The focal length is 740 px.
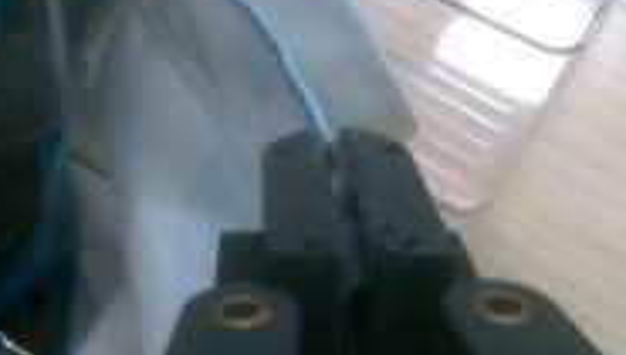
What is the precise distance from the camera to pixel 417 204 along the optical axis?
0.09 metres

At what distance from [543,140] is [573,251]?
4.6 cm

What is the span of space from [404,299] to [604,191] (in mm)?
208

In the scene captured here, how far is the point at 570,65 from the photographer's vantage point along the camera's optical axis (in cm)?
30.0

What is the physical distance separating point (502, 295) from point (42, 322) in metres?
0.14

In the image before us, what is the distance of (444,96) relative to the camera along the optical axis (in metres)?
0.28

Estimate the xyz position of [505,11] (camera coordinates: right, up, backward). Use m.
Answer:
(0.081, 0.070, -0.315)

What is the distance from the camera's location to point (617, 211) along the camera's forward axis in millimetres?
262

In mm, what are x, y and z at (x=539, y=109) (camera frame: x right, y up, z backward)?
(85, 26, -284)

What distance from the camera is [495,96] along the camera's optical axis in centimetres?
28.5

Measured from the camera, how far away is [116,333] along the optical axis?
0.19 metres

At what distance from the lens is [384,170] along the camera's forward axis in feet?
0.31

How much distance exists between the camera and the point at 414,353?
0.08m

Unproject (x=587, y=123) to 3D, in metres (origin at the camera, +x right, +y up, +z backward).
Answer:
(0.102, 0.021, -0.283)

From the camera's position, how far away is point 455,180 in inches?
10.16
